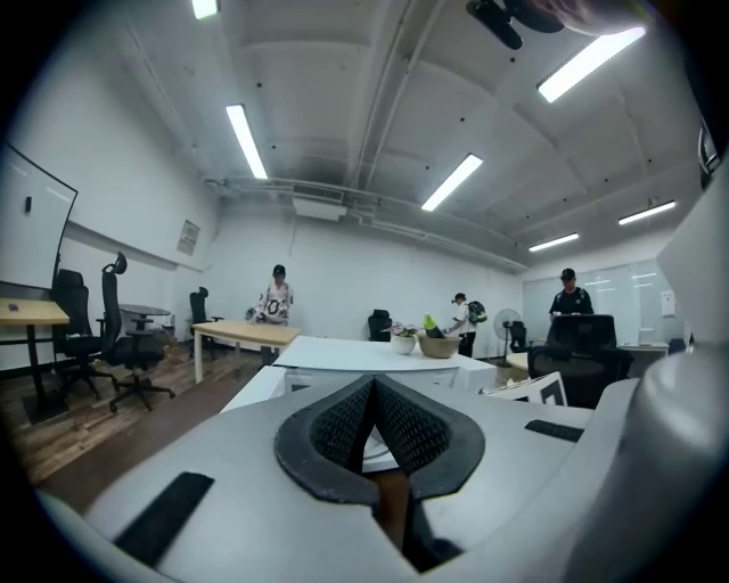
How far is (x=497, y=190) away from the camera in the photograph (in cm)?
269.9

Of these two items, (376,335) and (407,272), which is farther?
(407,272)

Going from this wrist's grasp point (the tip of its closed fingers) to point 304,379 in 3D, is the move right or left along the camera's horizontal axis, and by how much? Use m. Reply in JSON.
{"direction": "left", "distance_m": 0.108}

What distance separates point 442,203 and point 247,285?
4447 mm

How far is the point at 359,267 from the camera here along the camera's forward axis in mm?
3458

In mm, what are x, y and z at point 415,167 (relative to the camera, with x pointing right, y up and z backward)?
(810, 2145, -2588)

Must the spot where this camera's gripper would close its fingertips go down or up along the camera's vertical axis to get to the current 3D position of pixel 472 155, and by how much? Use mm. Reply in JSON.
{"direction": "up", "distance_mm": 1509}

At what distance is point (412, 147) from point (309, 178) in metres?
1.95

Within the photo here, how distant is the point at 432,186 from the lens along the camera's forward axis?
9.781 ft

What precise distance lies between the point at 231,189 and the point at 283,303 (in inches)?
105.20

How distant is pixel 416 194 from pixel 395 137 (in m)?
1.43

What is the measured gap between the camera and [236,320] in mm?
2803

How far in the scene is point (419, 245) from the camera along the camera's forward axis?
3815 millimetres

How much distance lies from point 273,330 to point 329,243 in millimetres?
2123

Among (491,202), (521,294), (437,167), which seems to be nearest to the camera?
(437,167)

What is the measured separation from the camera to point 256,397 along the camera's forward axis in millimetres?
147

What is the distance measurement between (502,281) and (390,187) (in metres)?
4.14

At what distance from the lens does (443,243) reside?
360.3 centimetres

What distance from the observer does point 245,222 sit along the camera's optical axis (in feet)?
9.83

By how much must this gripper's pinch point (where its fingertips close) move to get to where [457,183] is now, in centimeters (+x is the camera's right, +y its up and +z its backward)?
(113.3, 143.1, -176.3)

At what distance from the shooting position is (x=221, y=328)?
1.40 metres

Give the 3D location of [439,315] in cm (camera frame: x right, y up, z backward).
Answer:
(160.2, -58.6, -374.3)

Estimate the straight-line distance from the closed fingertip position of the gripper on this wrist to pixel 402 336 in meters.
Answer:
0.30

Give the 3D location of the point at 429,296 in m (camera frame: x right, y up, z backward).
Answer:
(1.374, -0.141, -3.741)

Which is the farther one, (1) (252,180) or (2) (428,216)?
(2) (428,216)

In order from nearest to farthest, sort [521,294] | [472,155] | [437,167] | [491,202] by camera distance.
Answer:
[472,155], [437,167], [491,202], [521,294]
